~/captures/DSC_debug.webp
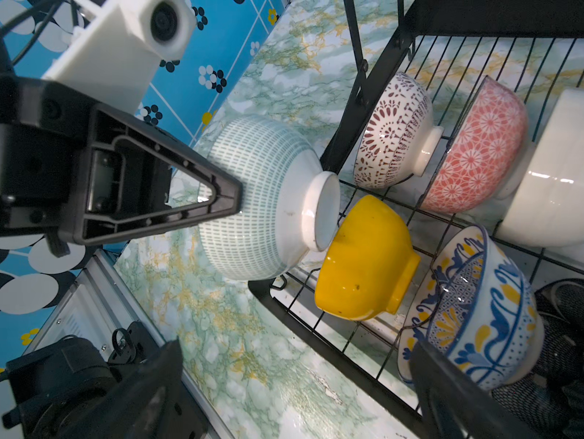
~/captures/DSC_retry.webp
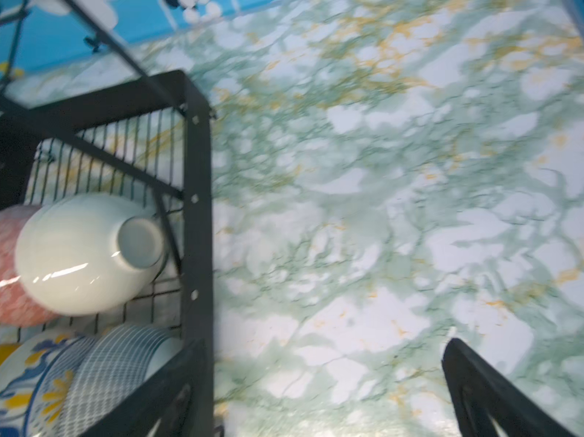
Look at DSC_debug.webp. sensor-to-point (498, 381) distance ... 148 millimetres
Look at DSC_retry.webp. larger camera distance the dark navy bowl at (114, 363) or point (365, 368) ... Point (365, 368)
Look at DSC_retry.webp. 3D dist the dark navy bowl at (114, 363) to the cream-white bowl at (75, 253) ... 93 millimetres
